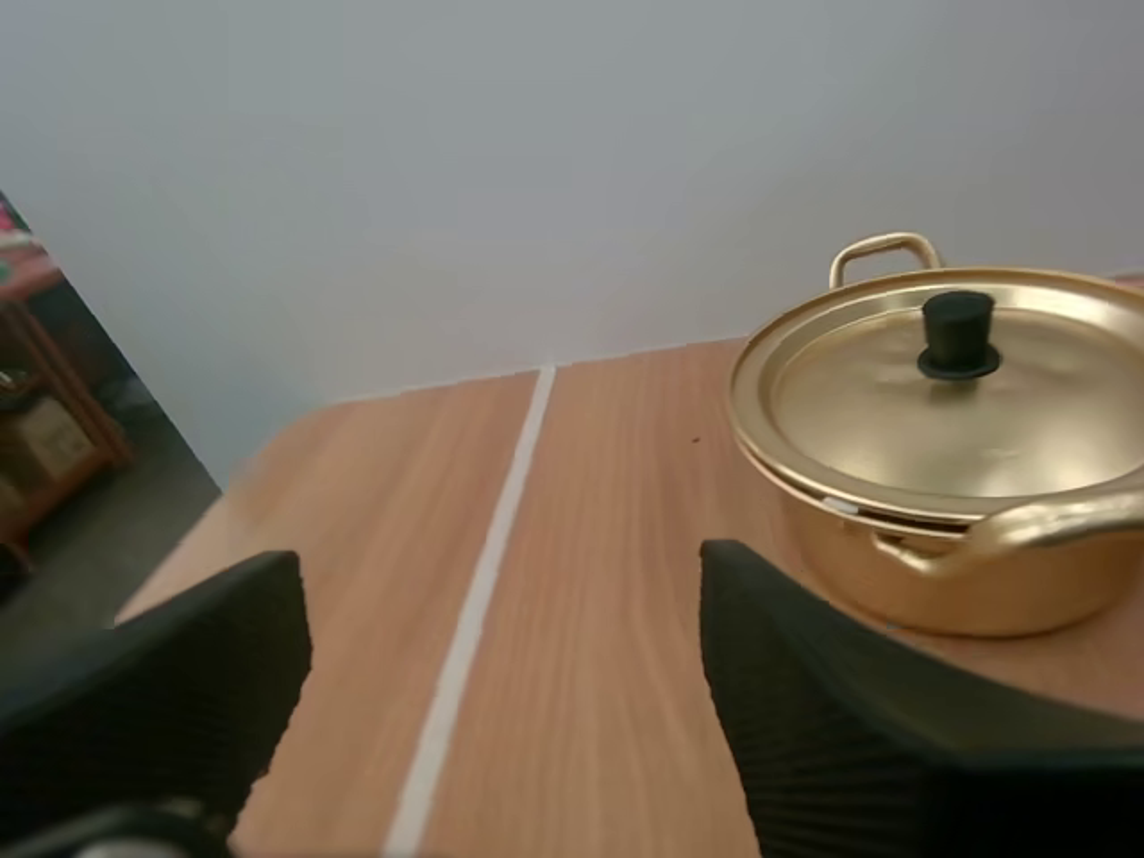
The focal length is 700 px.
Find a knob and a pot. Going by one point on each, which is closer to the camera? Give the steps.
Knob: at (958, 335), depth ≈ 24.4 cm
Pot: at (966, 572), depth ≈ 20.1 cm
Comparison: 20.1 < 24.4
Closer: pot
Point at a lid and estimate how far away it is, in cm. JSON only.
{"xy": [894, 403], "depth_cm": 25.1}
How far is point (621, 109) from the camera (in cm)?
40.9
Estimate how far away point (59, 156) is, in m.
0.459
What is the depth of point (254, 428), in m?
0.583
